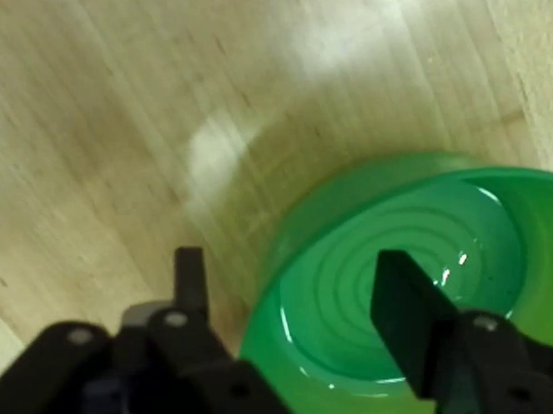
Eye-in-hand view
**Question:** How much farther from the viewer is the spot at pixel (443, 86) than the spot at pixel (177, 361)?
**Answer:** 0.089 metres

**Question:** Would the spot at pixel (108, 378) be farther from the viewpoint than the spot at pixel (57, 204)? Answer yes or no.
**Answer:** no

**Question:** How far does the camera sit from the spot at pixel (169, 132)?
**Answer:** 0.186 metres

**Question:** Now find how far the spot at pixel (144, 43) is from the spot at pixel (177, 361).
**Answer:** 0.104 metres

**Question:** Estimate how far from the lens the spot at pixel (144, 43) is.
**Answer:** 0.174 metres

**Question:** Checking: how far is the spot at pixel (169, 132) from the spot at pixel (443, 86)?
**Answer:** 0.083 metres

